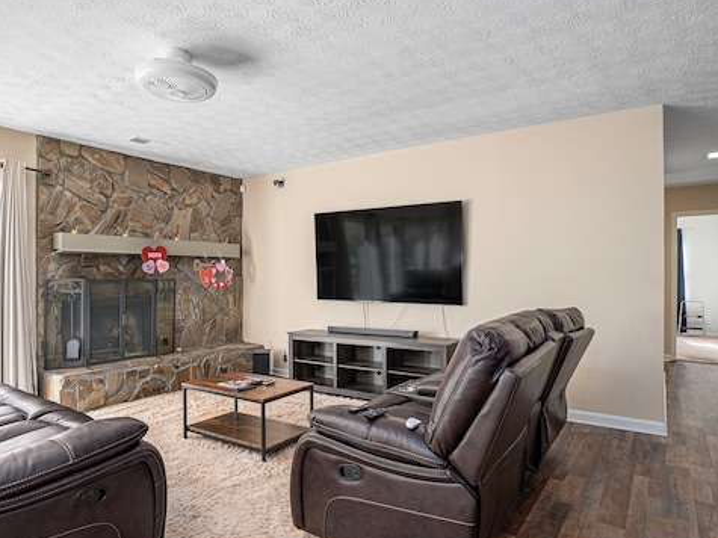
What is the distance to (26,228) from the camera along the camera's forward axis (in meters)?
4.24

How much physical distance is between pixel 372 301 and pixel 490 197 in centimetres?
159

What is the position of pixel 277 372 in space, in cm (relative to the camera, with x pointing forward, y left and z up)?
(594, 101, -129)

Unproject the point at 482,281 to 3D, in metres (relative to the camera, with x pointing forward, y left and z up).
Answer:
(4.41, -1.14, -0.12)

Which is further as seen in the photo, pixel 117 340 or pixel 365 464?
pixel 117 340

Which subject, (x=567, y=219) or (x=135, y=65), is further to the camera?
(x=567, y=219)

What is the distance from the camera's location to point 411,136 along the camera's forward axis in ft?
14.8

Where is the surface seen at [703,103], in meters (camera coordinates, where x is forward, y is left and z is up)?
(3.54, -2.52, 1.21)

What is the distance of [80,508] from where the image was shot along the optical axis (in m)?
1.72

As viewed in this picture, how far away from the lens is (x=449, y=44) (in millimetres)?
2691

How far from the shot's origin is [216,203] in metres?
6.02

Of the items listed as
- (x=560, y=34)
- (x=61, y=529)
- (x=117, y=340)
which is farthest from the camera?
(x=117, y=340)

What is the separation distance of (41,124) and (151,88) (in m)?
1.89

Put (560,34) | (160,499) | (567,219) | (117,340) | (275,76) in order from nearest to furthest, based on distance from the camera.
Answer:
(160,499) < (560,34) < (275,76) < (567,219) < (117,340)

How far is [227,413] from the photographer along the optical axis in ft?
12.9

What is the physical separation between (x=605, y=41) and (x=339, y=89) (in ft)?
5.38

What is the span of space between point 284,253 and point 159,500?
4.07 m

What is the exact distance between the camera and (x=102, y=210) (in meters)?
4.83

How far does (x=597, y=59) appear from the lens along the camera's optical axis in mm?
2864

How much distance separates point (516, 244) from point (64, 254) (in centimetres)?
418

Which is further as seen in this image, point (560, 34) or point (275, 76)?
point (275, 76)

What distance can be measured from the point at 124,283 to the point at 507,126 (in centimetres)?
398

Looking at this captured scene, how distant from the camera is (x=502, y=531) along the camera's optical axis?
223cm
